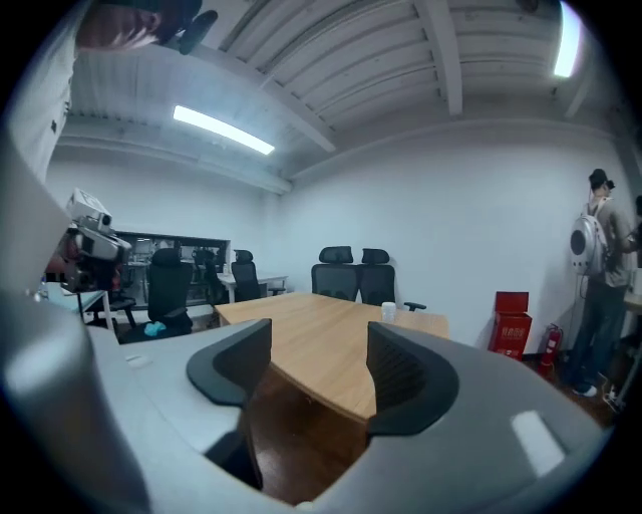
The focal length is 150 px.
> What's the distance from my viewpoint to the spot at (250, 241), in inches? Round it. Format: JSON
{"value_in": 83}
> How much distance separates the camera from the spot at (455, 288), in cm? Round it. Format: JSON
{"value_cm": 88}
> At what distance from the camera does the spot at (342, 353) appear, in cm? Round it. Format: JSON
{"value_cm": 37}
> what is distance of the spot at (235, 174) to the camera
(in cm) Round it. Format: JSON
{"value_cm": 156}
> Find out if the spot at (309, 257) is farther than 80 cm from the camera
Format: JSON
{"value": true}
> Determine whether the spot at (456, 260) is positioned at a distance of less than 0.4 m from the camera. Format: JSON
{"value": false}
